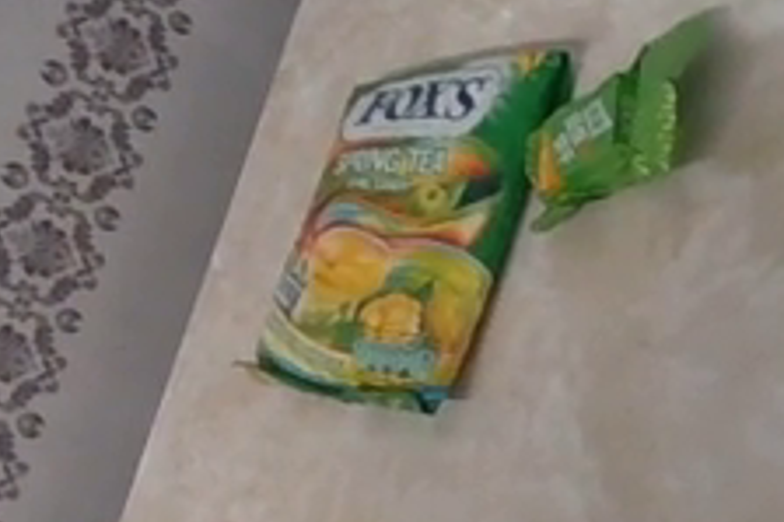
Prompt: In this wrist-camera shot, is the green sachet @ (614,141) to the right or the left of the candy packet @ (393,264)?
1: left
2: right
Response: 2

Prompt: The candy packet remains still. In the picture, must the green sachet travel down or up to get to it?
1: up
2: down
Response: 2

